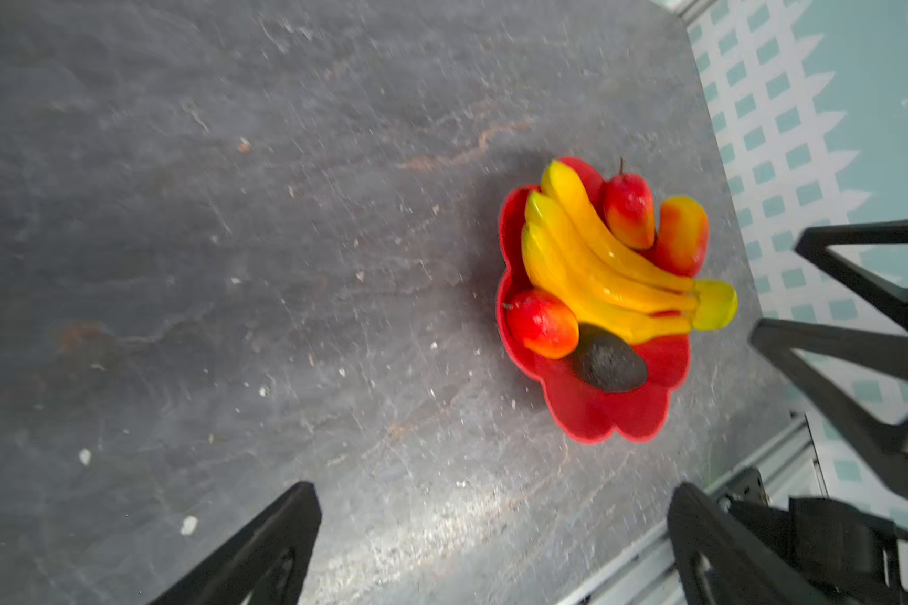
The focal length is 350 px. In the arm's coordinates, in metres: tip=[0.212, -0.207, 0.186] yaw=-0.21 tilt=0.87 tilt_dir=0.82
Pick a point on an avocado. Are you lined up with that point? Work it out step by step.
Avocado: at (609, 365)
Spot straight below the gripper: (349, 444)
Offset right in the picture ≈ 0.201 m
Offset up in the picture ≈ 0.053 m
Picture right, in the arm's axes = (cos(yaw), sin(yaw)) = (cos(-0.21), sin(-0.21)) = (0.978, -0.208)
Picture up, in the arm's axes = (-sin(yaw), cos(yaw)) = (0.208, 0.978)
Move = offset right × picture right + offset up × picture up = 0.201 × (0.978, -0.208) + 0.053 × (0.208, 0.978) = (0.208, 0.010) m
New position = tip + move = (0.212, -0.207) + (0.208, 0.010) = (0.420, -0.197) m
Distance to move = √(0.208² + 0.010²) = 0.208 m
Lined up (within 0.02 m)? 0.208 ≥ 0.02, so no
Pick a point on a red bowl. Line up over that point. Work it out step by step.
Red bowl: at (591, 414)
Spot straight below the gripper: (349, 444)
Offset right in the picture ≈ 0.198 m
Offset up in the picture ≈ 0.015 m
Picture right, in the arm's axes = (cos(yaw), sin(yaw)) = (cos(-0.21), sin(-0.21)) = (0.978, -0.208)
Picture up, in the arm's axes = (-sin(yaw), cos(yaw)) = (0.208, 0.978)
Move = offset right × picture right + offset up × picture up = 0.198 × (0.978, -0.208) + 0.015 × (0.208, 0.978) = (0.197, -0.027) m
New position = tip + move = (0.212, -0.207) + (0.197, -0.027) = (0.409, -0.234) m
Distance to move = √(0.197² + (-0.027)²) = 0.199 m
Already lined up (within 0.02 m)? 0.199 ≥ 0.02, so no
